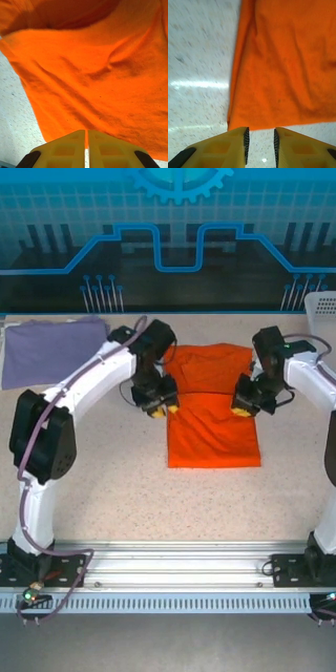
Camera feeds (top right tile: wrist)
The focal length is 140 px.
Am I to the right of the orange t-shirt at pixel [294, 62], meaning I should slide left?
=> No.
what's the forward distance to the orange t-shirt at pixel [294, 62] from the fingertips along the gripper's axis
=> 110 millimetres.
